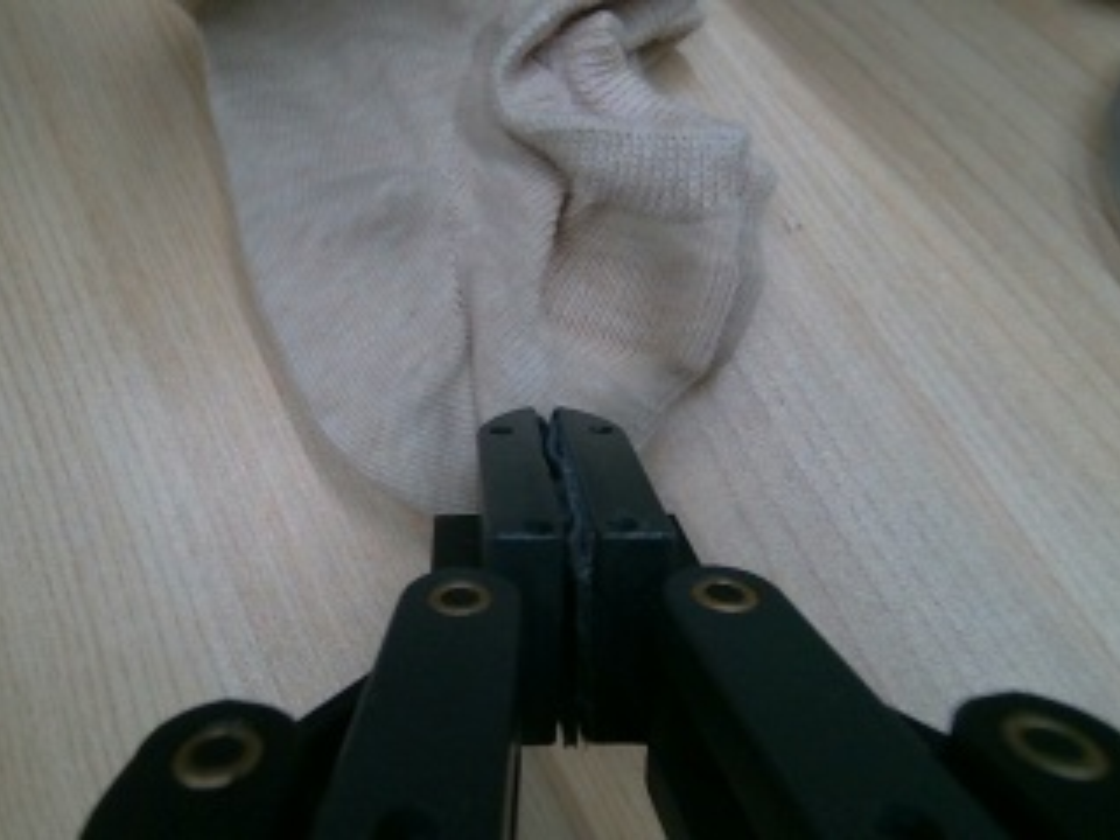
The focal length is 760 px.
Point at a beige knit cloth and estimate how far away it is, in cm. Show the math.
Position in the image: (502, 208)
Endpoints: (246, 255), (757, 255)
Size in pixels = 757 - 246 = 511 px
True size ~ 8.1 cm
Depth = focal length * true size / size in pixels = 760 * 8.1 / 511 = 12.0 cm
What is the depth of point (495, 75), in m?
0.119
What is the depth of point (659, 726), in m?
0.064
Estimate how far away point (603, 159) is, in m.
0.102
